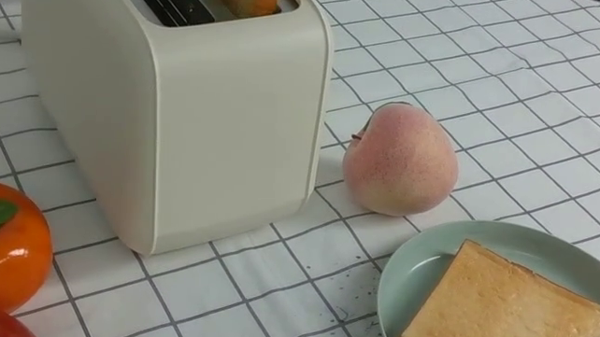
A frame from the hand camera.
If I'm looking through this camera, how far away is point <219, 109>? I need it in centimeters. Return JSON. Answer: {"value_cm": 46.9}
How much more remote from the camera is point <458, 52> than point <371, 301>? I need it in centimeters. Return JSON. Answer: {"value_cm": 27.5}
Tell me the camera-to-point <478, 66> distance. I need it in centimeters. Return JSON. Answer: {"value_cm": 80.2}
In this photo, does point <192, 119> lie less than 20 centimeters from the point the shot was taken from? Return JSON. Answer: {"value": false}
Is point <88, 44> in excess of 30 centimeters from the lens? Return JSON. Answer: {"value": true}
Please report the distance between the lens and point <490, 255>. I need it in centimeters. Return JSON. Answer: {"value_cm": 56.5}
